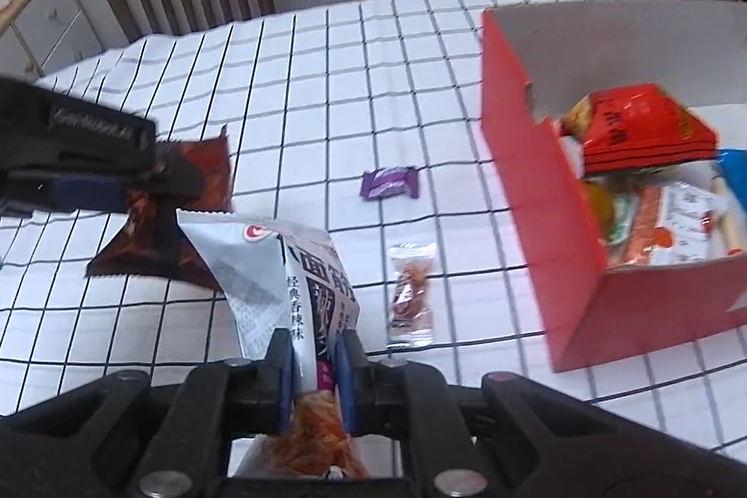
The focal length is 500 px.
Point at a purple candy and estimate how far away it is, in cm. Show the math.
Pixel: (390, 184)
Edge pixels: (361, 185), (419, 182)
Span in the image = sqrt((419 - 361)**2 + (185 - 182)**2) = 58 px
Real span ~ 4.0 cm
Distance = focal length * real span / span in the image = 500 * 4.0 / 58 = 34.5 cm
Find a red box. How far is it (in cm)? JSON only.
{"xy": [682, 304], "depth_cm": 18.1}
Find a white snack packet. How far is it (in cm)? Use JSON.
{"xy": [286, 287], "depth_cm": 12.9}
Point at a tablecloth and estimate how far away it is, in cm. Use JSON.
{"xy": [393, 68], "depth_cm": 43.0}
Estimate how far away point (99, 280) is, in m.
0.35
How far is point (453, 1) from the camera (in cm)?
48.6
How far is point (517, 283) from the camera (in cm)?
27.9
